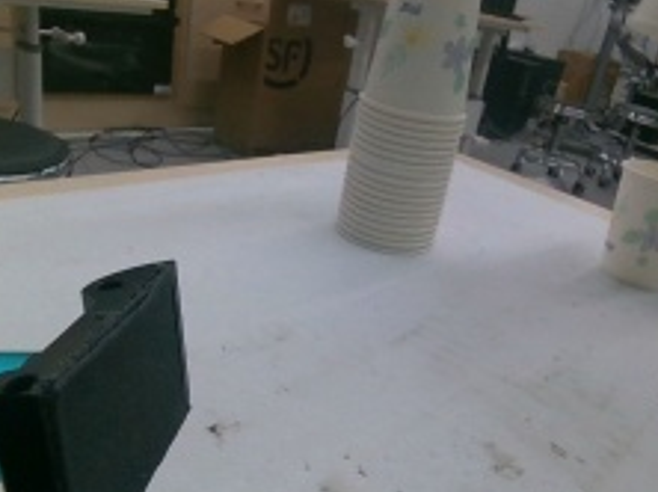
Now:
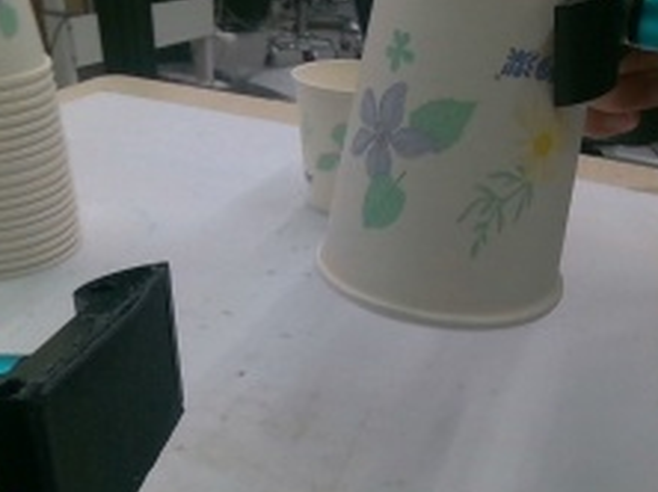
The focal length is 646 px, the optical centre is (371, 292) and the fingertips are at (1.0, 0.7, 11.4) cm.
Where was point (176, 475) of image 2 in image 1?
[515, 399]
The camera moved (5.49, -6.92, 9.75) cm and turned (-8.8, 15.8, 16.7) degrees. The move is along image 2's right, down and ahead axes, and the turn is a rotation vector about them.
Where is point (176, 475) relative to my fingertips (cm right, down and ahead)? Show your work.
In image 1: (515, 399)
Lens distortion: small
Without the rotation = (515, 399) rotated by (8.8, -15.8, -16.7) degrees = (346, 279)
Disparity in y = 279 − 475 = -196 px
Pixels from centre = 279 − 292 = -13 px
Depth = (focal length × move down − pixels from centre × move ahead) / disparity = (646 × (-6.92) − (-13) × 9.75) / (-196) = (-4470.32 − (-126.75)) / (-196) = -4343.57 / (-196) = 22.2 cm
Right of the camera = (x − centre x) × depth / focal length = (176 − 371) × 22.2 / 646 = -6.7 cm
Down from the camera = (y − centre y) × depth / focal length = (475 − 292) × 22.2 / 646 = 6.3 cm
Offset = (right, down, depth) − fingertips = (-6.7, 6.3, 22.2) − (1.0, 0.7, 11.4) = (-7.7, 5.6, 10.8) cm
Between the fingers? no
